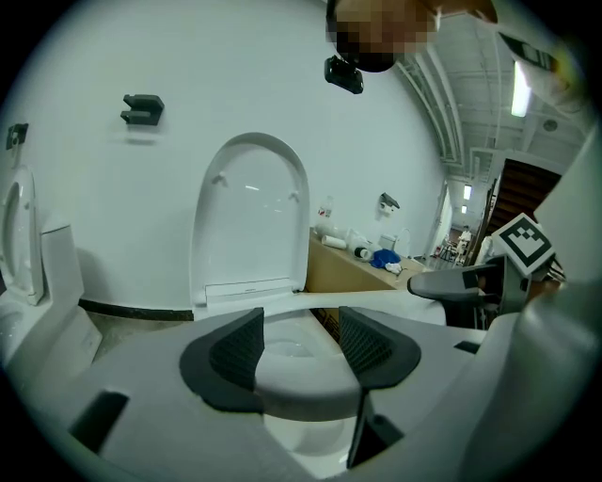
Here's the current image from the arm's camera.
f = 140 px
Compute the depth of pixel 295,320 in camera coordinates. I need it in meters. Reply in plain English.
Pixel 295,320 has a depth from the camera of 0.399 m.
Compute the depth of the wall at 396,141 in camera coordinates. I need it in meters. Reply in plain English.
The wall at 396,141 has a depth from the camera of 1.053 m.
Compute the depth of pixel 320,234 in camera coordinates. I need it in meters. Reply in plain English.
Pixel 320,234 has a depth from the camera of 0.650 m.
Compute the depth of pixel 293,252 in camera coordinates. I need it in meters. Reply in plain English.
Pixel 293,252 has a depth from the camera of 0.533 m.
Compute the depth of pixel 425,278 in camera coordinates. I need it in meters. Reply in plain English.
Pixel 425,278 has a depth from the camera of 0.129 m.
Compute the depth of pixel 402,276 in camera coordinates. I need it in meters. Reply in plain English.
Pixel 402,276 has a depth from the camera of 0.416 m.
